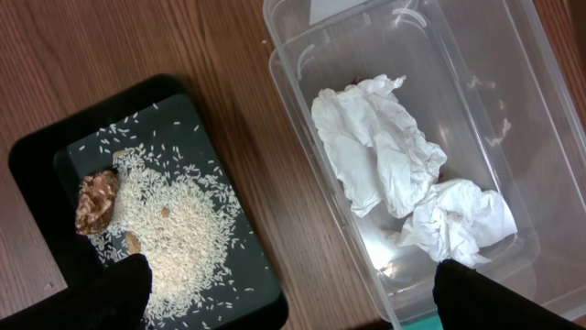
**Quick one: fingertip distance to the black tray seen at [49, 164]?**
About 13.4 inches.

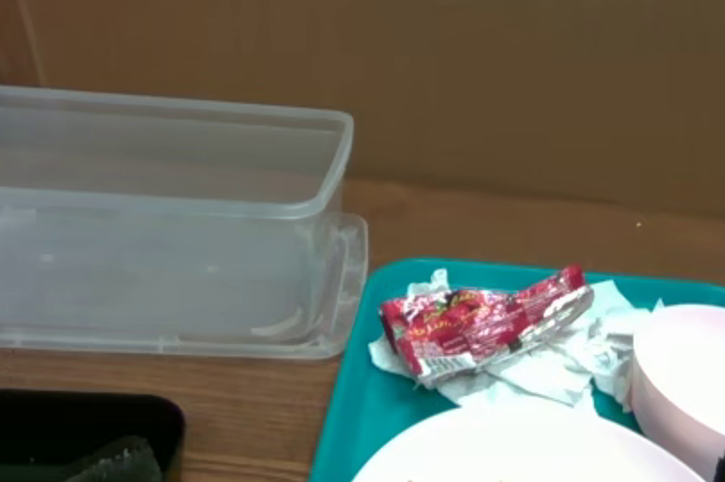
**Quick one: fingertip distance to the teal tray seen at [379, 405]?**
About 9.5 inches.

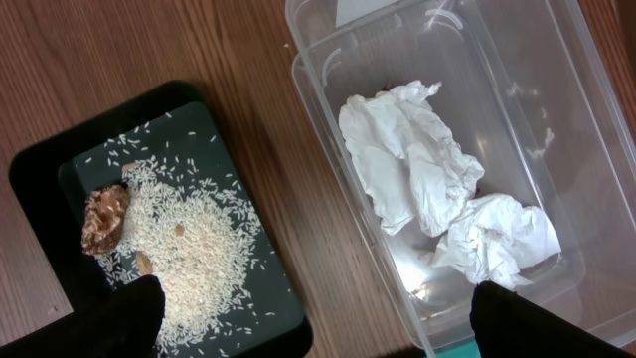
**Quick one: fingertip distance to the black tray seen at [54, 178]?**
About 13.3 inches.

